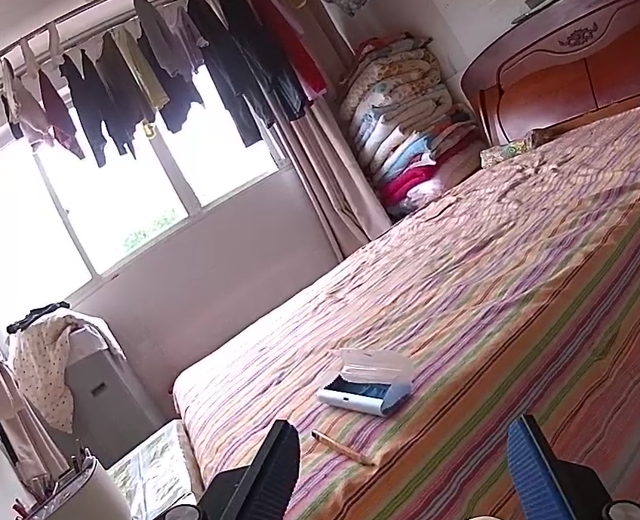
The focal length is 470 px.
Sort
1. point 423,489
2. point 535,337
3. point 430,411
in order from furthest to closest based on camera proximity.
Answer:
point 535,337
point 430,411
point 423,489

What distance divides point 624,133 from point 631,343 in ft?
3.469

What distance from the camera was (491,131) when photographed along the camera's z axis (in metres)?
2.423

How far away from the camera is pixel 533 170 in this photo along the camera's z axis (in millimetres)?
1475

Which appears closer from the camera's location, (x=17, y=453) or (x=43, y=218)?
(x=17, y=453)

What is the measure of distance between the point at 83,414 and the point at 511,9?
2.959 meters

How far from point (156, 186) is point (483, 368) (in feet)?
9.275

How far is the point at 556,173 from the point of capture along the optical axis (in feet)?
4.053

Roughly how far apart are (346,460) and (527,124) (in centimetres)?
218.2

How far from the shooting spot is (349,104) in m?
2.988

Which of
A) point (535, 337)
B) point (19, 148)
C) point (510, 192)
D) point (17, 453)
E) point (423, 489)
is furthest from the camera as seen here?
point (19, 148)

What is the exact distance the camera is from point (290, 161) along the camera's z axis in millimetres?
3141

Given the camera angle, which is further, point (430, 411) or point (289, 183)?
point (289, 183)

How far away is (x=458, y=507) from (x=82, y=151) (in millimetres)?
2740

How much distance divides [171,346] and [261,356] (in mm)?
1862

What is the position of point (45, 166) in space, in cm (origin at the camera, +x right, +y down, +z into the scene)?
(-182.3, -64.5, 263.2)

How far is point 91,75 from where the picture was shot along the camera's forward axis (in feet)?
7.300

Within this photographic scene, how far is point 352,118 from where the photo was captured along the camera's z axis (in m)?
3.009

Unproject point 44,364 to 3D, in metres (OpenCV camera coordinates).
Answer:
(-1.375, 0.458, 1.946)

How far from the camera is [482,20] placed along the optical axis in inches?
87.83

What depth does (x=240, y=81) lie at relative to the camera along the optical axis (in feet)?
8.391

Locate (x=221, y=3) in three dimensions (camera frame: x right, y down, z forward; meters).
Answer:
(-0.662, -1.572, 2.509)

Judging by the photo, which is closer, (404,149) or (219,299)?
(404,149)
